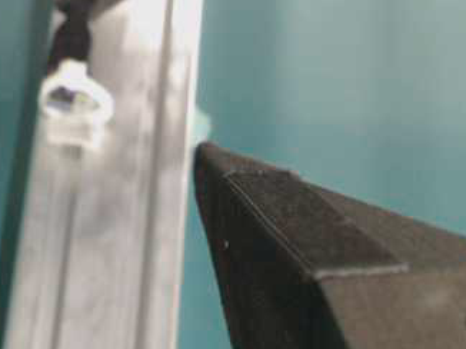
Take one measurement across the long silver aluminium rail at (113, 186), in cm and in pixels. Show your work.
Real size ~ 6.0 cm
Opposite edges: (29, 180), (186, 193)
Size in the image = sqrt((186 - 29)**2 + (193 - 180)**2) = 158 px
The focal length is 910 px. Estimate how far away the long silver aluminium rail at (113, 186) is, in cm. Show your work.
Distance = focal length * real size / size in the image = 910 * 6.0 / 158 = 34.6 cm
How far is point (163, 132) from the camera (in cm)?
35.6
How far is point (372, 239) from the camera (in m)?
0.10
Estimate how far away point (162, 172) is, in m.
0.35
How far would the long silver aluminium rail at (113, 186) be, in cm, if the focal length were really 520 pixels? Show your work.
Distance = focal length * real size / size in the image = 520 * 6.0 / 158 = 19.7 cm
